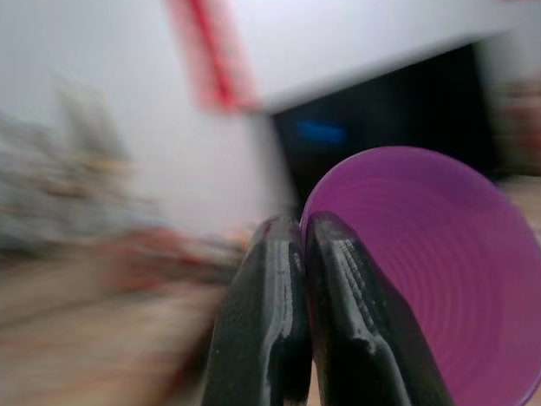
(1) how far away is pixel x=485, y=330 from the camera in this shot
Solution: Approximately 4.4 in.
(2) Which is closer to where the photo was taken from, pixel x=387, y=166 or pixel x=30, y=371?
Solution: Pixel x=387, y=166 is nearer.
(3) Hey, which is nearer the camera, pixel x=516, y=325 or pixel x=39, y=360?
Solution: The nearer one is pixel x=516, y=325.
